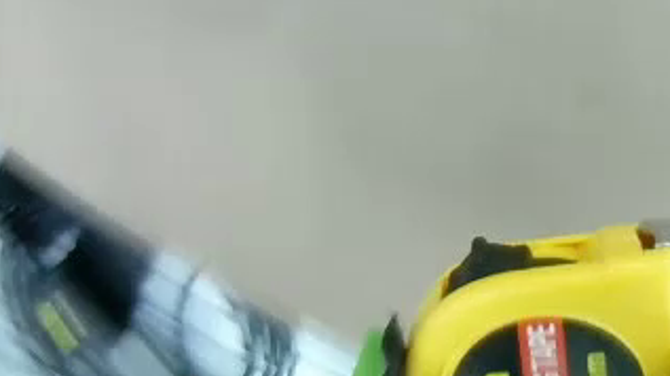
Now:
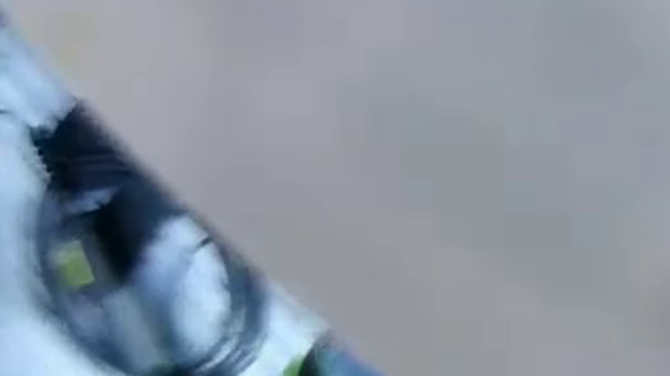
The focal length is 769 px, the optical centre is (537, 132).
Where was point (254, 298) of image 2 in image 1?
[272, 318]
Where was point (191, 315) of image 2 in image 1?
[208, 349]
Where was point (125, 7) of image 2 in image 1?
[23, 15]
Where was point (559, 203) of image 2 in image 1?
[645, 160]
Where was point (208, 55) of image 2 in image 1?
[138, 54]
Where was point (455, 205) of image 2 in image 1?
[507, 188]
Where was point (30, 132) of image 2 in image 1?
out of view
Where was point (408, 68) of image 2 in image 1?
[410, 16]
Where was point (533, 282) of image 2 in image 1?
hidden
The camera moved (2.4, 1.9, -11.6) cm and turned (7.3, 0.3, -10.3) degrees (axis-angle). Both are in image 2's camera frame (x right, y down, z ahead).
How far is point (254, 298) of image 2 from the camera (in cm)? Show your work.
Match in image 1: (272, 318)
Lens distortion: too large to triangulate
Estimated depth ≈ 59.0 cm
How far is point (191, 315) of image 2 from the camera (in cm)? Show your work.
Match in image 1: (208, 349)
Lens distortion: too large to triangulate
Estimated depth ≈ 60.4 cm
